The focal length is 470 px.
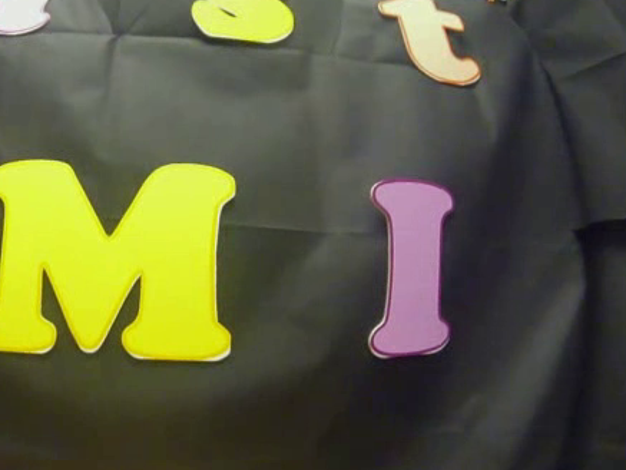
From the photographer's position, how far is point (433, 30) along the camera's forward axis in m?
0.914

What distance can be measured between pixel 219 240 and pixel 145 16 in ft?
1.677

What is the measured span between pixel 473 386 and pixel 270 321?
395 millimetres

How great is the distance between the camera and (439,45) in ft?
2.964

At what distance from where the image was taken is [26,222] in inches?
22.58

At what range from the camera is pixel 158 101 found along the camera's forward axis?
69.0cm

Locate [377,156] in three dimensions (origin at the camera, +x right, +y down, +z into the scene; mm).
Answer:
(116, -149, 774)

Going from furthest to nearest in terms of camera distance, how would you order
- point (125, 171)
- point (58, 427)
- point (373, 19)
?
1. point (373, 19)
2. point (125, 171)
3. point (58, 427)

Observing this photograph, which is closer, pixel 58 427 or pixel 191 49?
pixel 58 427

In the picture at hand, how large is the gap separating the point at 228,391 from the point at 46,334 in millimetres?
280

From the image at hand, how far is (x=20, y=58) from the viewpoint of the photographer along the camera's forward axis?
63.7 centimetres

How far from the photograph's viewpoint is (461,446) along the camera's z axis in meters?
0.717

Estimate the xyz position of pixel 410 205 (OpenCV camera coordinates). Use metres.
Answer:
(0.167, -0.058, 0.766)

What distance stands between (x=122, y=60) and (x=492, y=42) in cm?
83.0

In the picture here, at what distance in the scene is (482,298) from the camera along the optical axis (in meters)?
0.773

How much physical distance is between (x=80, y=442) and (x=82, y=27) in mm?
813

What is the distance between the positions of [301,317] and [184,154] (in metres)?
0.330

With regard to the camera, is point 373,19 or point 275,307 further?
point 373,19

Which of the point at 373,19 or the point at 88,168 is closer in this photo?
the point at 88,168

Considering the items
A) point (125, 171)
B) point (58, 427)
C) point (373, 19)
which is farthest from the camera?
point (373, 19)

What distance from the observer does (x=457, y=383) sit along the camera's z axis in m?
0.731

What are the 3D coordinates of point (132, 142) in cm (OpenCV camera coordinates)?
(-26.6, -16.9, 65.7)

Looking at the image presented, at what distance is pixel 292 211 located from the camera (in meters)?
0.702
